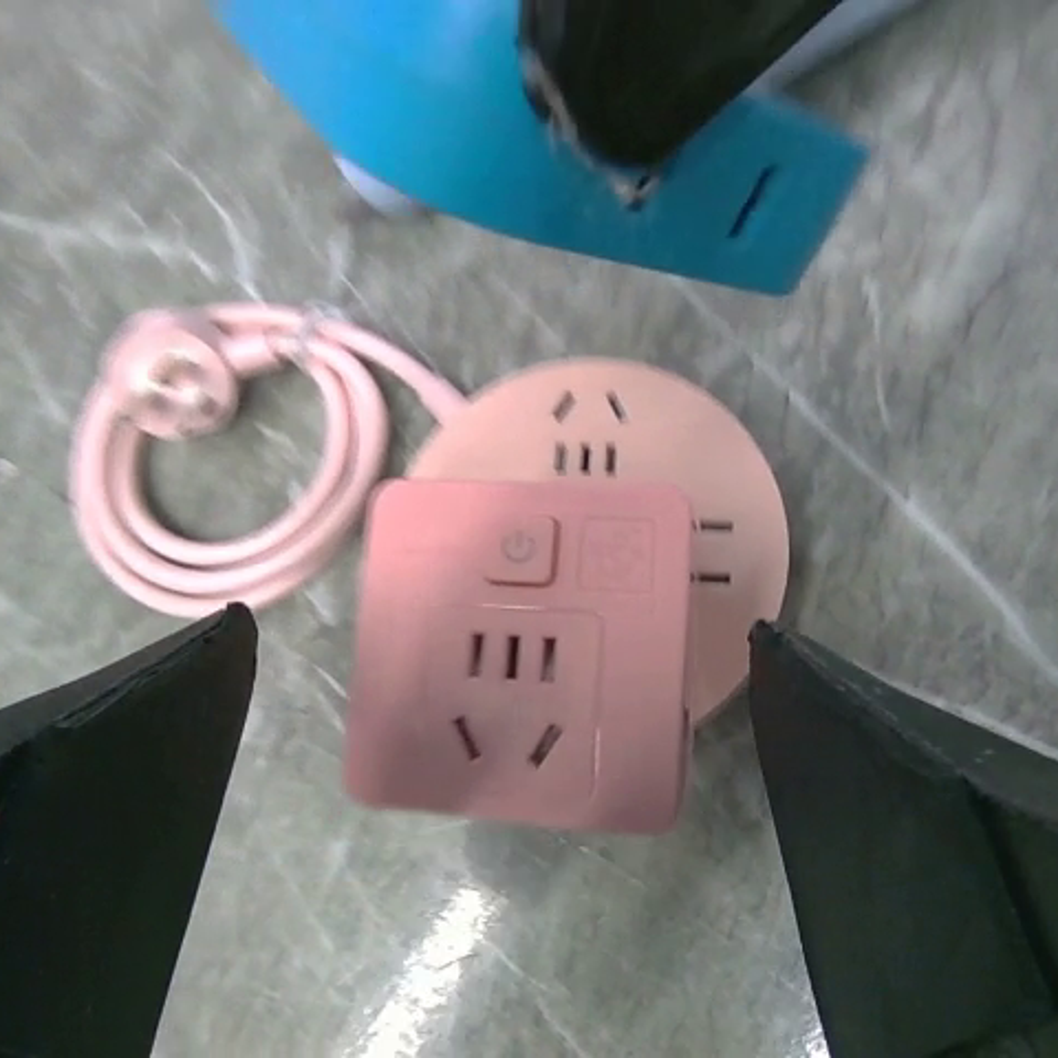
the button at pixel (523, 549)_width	11 mm
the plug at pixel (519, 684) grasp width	58 mm
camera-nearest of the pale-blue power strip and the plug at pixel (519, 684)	The pale-blue power strip
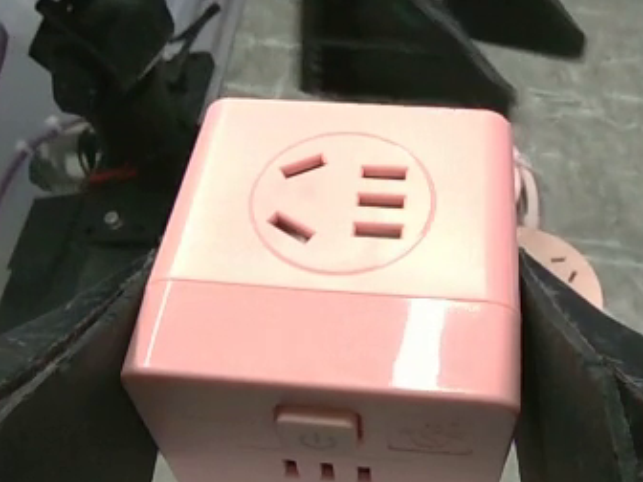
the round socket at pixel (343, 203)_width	30 mm
